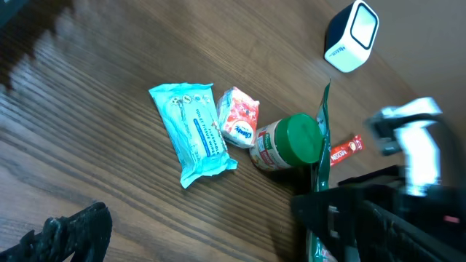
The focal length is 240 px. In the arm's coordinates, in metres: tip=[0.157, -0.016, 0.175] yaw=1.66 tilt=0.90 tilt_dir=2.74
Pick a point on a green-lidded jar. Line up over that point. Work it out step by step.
Green-lidded jar: at (287, 148)
Spot straight below the gripper: (139, 208)
Gap right in the image: about 0.147 m
Gap up in the image: about 0.072 m
Image right, in the arm's axes = (cos(yaw), sin(yaw)) = (cos(1.66), sin(1.66)) = (-0.089, 0.996)
Image up, in the arm's axes = (-sin(yaw), cos(yaw)) = (-0.996, -0.089)
Move = gap right * image right + gap up * image up = 0.147 * (-0.089, 0.996) + 0.072 * (-0.996, -0.089) = (-0.085, 0.140) m
Target = tip + move = (0.157, -0.016) + (-0.085, 0.140) = (0.072, 0.124) m
Length of the move = sqrt((-0.085)^2 + 0.140^2) = 0.164 m
Lined up to begin with (within 0.02 m)? 0.164 >= 0.02, so no
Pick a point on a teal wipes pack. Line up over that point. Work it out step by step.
Teal wipes pack: at (183, 100)
Spot straight below the gripper: (139, 208)
Gap right in the image: about 0.030 m
Gap up in the image: about 0.125 m
Image right, in the arm's axes = (cos(yaw), sin(yaw)) = (cos(1.66), sin(1.66)) = (-0.089, 0.996)
Image up, in the arm's axes = (-sin(yaw), cos(yaw)) = (-0.996, -0.089)
Move = gap right * image right + gap up * image up = 0.030 * (-0.089, 0.996) + 0.125 * (-0.996, -0.089) = (-0.127, 0.019) m
Target = tip + move = (0.157, -0.016) + (-0.127, 0.019) = (0.030, 0.003) m
Length of the move = sqrt((-0.127)^2 + 0.019^2) = 0.128 m
Lined up to begin with (within 0.02 m)? 0.128 >= 0.02, so no
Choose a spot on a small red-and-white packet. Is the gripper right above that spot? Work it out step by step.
Small red-and-white packet: at (342, 151)
Spot straight below the gripper: (139, 208)
Gap right in the image: about 0.357 m
Gap up in the image: about 0.108 m
Image right, in the arm's axes = (cos(yaw), sin(yaw)) = (cos(1.66), sin(1.66)) = (-0.089, 0.996)
Image up, in the arm's axes = (-sin(yaw), cos(yaw)) = (-0.996, -0.089)
Move = gap right * image right + gap up * image up = 0.357 * (-0.089, 0.996) + 0.108 * (-0.996, -0.089) = (-0.139, 0.346) m
Target = tip + move = (0.157, -0.016) + (-0.139, 0.346) = (0.018, 0.330) m
Length of the move = sqrt((-0.139)^2 + 0.346^2) = 0.373 m
Lined up (within 0.02 m)? 0.373 >= 0.02, so no
